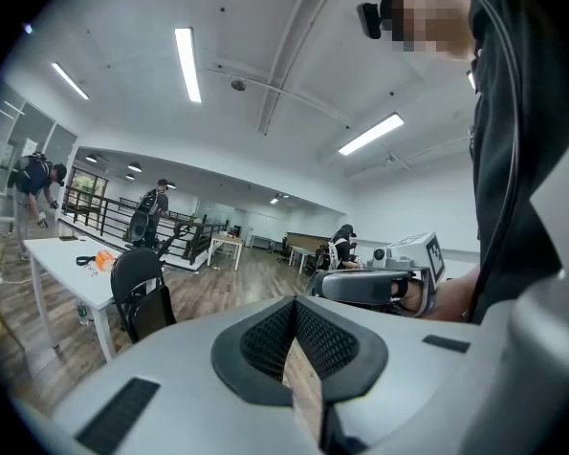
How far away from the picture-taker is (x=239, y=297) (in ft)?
7.162

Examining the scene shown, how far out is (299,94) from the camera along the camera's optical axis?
1.771 m

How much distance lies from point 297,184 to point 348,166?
1508 millimetres

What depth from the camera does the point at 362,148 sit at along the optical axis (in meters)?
2.595

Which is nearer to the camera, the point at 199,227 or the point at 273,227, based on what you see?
the point at 199,227

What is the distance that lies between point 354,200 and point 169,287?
14.815 feet

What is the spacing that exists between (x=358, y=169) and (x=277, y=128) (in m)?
2.213

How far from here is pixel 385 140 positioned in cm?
210.4

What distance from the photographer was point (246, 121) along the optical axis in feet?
9.621

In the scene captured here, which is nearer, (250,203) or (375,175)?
(375,175)

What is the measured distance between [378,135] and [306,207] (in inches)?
180.99

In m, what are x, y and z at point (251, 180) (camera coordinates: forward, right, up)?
(3.071, -0.743, 1.044)

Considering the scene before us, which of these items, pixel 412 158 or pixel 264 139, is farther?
pixel 264 139

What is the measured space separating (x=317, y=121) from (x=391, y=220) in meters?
2.505

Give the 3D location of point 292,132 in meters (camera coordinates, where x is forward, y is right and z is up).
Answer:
(2.908, 0.153, 2.150)

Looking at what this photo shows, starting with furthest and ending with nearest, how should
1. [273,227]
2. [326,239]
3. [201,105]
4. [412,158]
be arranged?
[273,227], [326,239], [201,105], [412,158]

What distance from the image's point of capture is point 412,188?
2.191 metres

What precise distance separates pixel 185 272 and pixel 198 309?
126.5 cm

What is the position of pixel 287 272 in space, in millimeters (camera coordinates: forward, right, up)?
(4486, 84, -1455)

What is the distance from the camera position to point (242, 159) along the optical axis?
301.0 centimetres

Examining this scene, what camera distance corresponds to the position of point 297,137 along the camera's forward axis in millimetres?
3015

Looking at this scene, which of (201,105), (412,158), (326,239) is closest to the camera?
(412,158)

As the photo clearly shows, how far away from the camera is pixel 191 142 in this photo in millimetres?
2663
